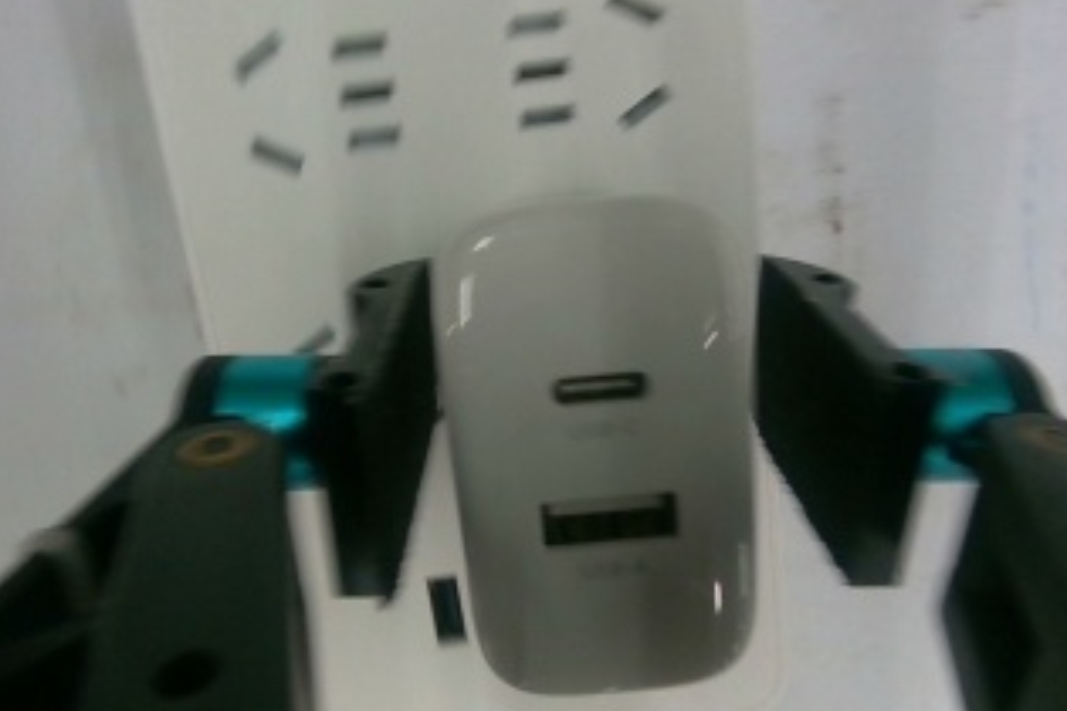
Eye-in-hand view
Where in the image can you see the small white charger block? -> (597, 445)
